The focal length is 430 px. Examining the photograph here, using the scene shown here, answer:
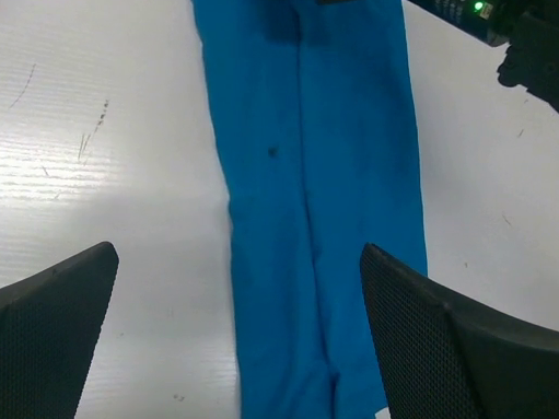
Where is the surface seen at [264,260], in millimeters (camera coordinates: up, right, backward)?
(-42, -13, -355)

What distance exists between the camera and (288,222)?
36.3 cm

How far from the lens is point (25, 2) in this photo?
283mm

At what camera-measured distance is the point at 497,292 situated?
46.7 cm

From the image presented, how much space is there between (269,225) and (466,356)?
11.11 inches

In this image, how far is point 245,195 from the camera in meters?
0.35

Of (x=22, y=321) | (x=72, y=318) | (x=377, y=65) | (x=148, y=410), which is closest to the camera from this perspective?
(x=22, y=321)

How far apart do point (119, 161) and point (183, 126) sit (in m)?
0.06

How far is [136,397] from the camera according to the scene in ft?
1.04

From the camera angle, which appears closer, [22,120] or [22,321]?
[22,321]

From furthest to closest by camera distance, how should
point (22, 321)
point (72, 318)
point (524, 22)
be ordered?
point (524, 22) > point (72, 318) > point (22, 321)

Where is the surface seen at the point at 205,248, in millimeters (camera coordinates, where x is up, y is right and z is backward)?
(-31, -59, -338)

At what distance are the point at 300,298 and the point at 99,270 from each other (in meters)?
0.26

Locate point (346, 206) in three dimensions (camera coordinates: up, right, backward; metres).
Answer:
(0.003, 0.058, -0.383)

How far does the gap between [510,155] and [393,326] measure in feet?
1.40

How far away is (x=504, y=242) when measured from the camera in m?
0.47

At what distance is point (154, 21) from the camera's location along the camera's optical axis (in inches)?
12.58

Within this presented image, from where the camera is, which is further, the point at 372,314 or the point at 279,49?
the point at 279,49

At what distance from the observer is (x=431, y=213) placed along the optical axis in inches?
16.94

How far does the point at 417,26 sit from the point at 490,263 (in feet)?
0.83

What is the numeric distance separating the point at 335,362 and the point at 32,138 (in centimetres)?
29.9

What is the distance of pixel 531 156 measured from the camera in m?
0.49

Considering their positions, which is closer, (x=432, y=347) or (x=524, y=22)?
(x=432, y=347)
